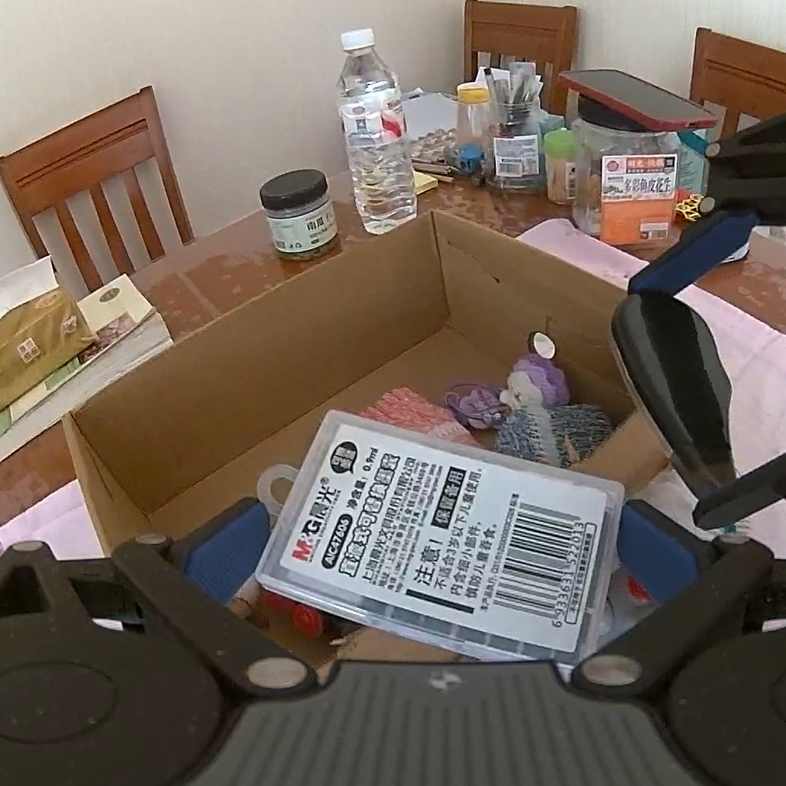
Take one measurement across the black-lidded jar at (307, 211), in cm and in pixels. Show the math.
Physical size ≈ 6.9 cm
Endpoints: (267, 222), (331, 206)
Apparent size = √((331 − 267)² + (222 − 206)²) = 66 px
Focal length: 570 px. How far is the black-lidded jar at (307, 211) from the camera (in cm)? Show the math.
Depth = focal length × physical size / apparent size = 570 × 6.9 / 66 = 59.6 cm
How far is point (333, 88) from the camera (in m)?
1.34
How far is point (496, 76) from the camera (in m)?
0.57
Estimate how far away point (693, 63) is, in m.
0.99
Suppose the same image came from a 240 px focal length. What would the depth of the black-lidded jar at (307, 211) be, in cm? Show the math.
Depth = focal length × physical size / apparent size = 240 × 6.9 / 66 = 25.1 cm
